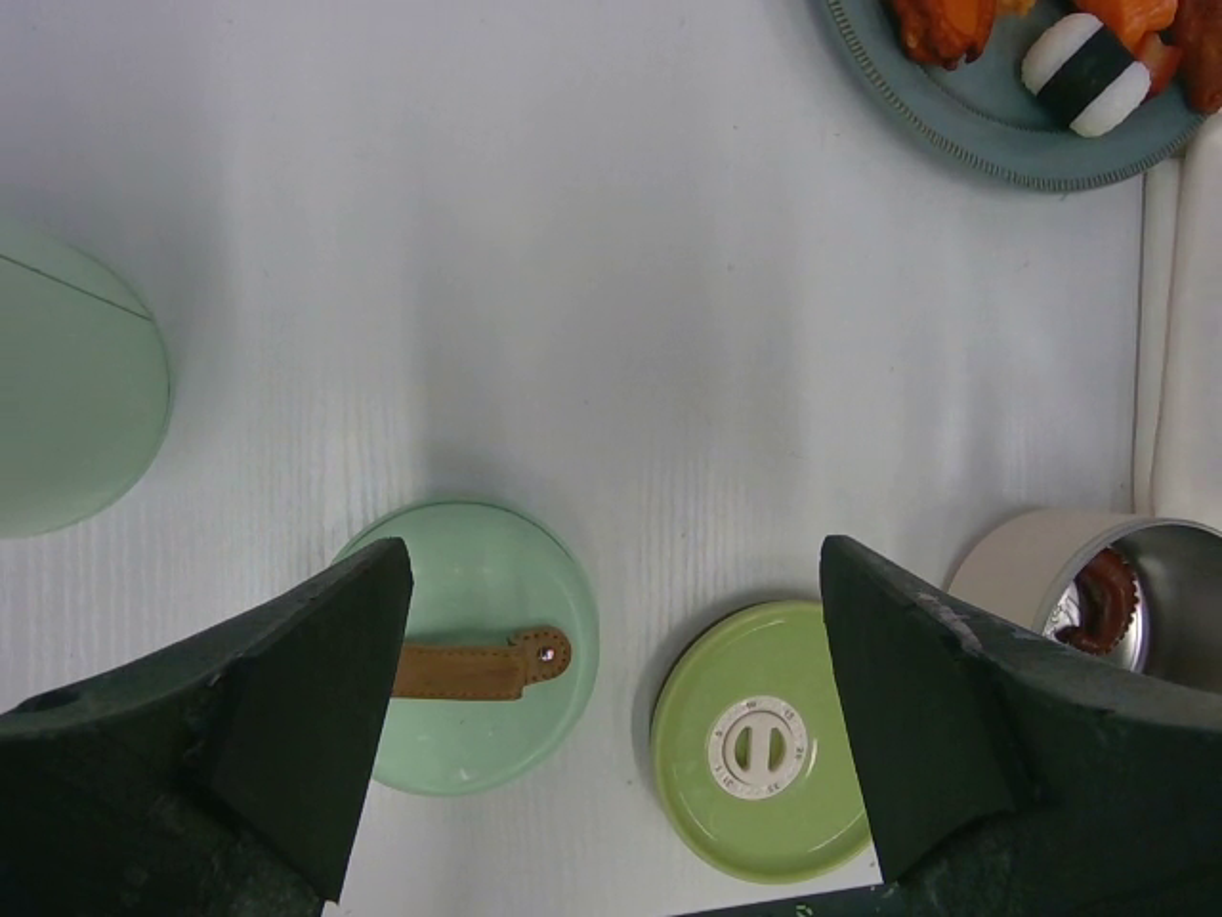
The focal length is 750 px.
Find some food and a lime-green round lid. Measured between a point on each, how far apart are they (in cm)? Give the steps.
Food: at (1079, 71), depth ≈ 29.4 cm
Lime-green round lid: at (753, 759), depth ≈ 30.0 cm
Offset in the image plane ≈ 30.5 cm
Depth offset = 30.0 - 29.4 = 0.6 cm
Total distance = sqrt(offset in the image plane^2 + depth offset^2) = sqrt(30.5^2 + 0.6^2) = 30.5 cm
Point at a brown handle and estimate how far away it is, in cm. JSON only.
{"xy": [434, 673], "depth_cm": 25.1}
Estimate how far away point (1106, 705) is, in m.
0.067
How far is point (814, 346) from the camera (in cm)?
31.2
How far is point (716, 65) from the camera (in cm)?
30.1
